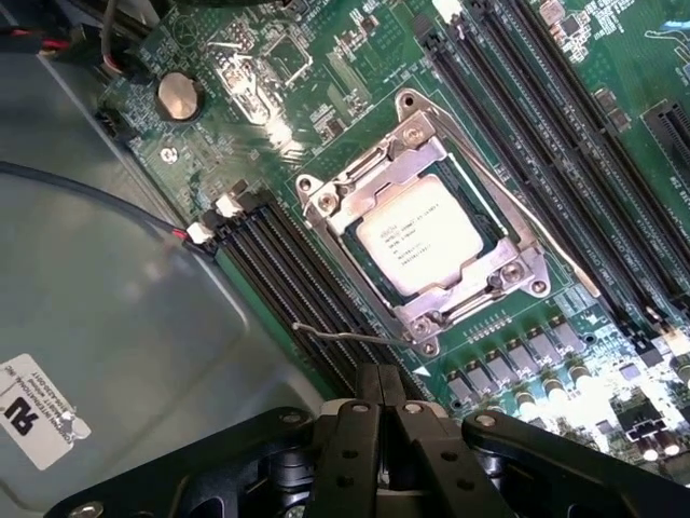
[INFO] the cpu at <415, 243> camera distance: 0.180 m
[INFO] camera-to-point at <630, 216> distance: 0.161 m
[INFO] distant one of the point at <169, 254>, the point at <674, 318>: The point at <169, 254>
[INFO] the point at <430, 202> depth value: 0.174 m
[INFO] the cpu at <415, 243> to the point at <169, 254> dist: 0.112 m
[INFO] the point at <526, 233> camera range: 0.174 m
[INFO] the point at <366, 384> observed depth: 0.135 m
